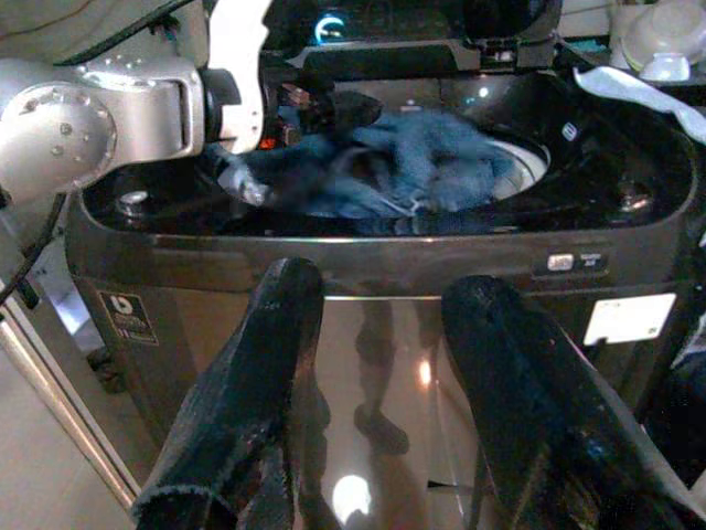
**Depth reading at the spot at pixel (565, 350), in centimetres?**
Roughly 6.8 centimeters from the viewpoint.

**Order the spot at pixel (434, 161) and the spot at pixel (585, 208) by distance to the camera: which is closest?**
Going with the spot at pixel (585, 208).

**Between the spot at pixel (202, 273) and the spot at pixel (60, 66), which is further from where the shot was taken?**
Looks like the spot at pixel (202, 273).

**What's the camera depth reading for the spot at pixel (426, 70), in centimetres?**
Estimated at 60.3 centimeters.

